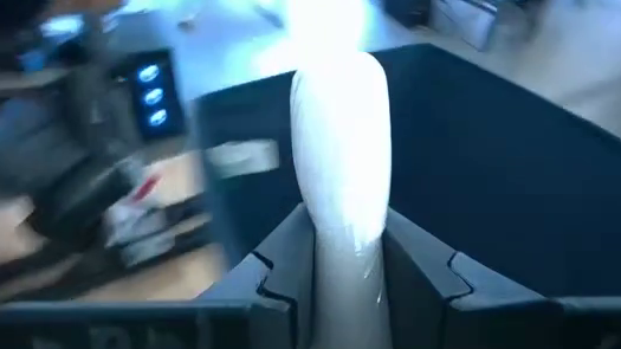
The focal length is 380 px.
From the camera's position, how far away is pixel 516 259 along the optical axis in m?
0.375

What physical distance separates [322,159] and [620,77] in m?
3.181

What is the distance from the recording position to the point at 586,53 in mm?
2632

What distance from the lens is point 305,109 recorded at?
0.299 ft

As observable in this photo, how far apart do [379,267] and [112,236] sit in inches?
17.35

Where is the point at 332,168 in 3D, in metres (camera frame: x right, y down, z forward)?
(0.005, -0.001, 0.088)

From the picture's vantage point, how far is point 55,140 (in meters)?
0.278

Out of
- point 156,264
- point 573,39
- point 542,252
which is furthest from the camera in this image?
point 573,39

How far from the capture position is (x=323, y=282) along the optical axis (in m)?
0.090

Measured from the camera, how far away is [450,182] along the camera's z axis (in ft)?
1.386

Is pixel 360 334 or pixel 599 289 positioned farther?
pixel 599 289

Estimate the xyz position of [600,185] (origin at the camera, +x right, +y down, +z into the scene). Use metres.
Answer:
(0.228, 0.008, 0.297)

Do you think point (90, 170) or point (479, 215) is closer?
point (90, 170)

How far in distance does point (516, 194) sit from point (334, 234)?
1.083ft

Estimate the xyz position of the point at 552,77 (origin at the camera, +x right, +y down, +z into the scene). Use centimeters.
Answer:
(168.0, -67.1, 259.7)

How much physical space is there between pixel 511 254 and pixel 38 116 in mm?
423

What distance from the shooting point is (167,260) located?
0.474 metres

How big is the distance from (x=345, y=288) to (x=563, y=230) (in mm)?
320

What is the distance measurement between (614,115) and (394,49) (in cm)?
263.9

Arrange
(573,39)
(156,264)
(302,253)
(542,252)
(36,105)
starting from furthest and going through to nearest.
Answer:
(573,39) → (156,264) → (542,252) → (36,105) → (302,253)

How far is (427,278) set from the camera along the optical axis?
0.067 m

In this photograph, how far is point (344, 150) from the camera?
0.088 metres

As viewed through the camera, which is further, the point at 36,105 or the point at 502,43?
the point at 502,43
